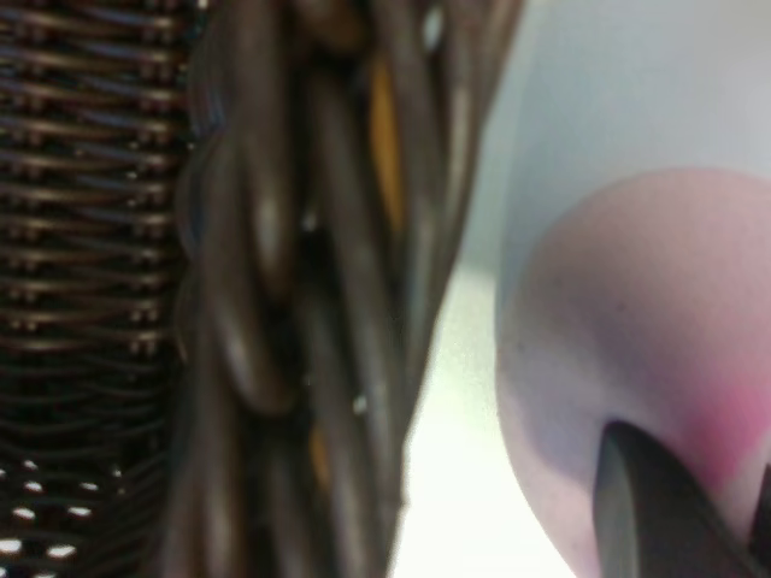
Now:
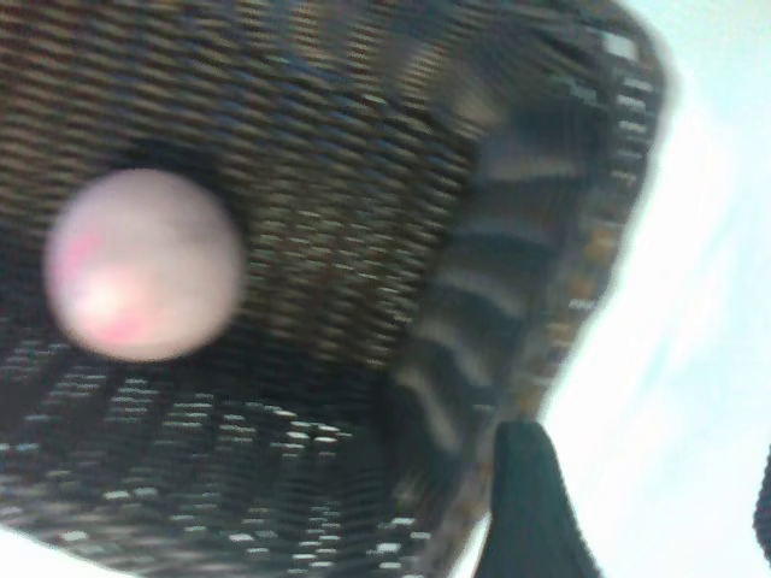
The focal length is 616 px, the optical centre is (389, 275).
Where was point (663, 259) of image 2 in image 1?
out of view
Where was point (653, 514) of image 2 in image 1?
out of view
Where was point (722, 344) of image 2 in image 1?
out of view
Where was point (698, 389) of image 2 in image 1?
out of view
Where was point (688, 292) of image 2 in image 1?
out of view
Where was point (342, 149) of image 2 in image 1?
out of view
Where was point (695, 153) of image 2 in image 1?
out of view
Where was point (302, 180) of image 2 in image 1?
out of view
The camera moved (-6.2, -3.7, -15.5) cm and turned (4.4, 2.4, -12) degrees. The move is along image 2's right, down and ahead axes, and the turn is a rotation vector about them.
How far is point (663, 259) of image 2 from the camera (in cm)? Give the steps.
Match in image 1: out of view, so can't triangulate
Depth: about 27.5 cm
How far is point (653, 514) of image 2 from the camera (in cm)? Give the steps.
Match in image 1: out of view, so can't triangulate
Depth: about 28.9 cm
